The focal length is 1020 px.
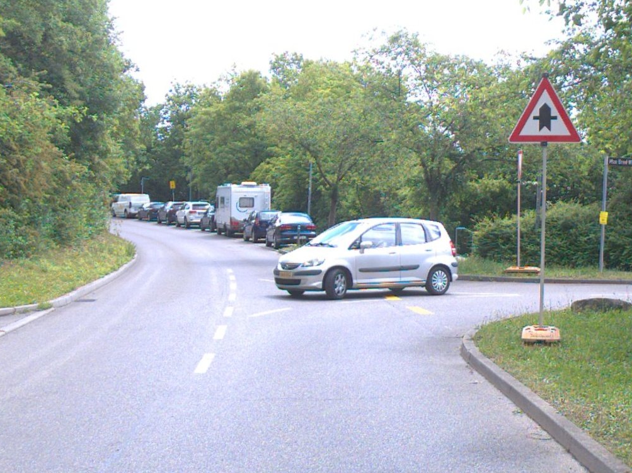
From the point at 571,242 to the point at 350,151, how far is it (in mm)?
6940

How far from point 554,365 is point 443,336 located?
144 inches

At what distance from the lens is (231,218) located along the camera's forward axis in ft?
184

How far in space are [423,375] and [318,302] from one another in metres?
8.97

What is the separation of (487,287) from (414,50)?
741 centimetres

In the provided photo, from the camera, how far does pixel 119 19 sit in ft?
103

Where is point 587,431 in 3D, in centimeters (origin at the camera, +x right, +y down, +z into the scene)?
(185, 126, 683)

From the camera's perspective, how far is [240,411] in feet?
27.0

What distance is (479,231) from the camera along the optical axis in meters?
31.7

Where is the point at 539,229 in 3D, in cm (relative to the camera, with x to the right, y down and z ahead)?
(666, -21, 3001)

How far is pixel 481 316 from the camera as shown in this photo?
15.8 metres

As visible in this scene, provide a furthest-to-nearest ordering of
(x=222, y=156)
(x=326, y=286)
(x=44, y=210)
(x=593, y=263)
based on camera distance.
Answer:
(x=222, y=156)
(x=593, y=263)
(x=44, y=210)
(x=326, y=286)

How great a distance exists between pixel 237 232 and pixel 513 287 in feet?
115

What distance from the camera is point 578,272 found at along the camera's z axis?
24.6 meters

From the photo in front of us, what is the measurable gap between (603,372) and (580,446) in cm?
290

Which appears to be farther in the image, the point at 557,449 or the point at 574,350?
the point at 574,350

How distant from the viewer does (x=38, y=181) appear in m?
22.3

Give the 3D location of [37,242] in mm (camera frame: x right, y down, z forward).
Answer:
(-6716, 138, 25200)

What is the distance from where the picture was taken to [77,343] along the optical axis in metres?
12.7

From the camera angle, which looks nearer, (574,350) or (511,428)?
(511,428)

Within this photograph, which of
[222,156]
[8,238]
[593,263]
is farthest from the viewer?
[222,156]

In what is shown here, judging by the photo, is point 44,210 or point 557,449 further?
point 44,210

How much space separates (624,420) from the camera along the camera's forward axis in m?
7.09
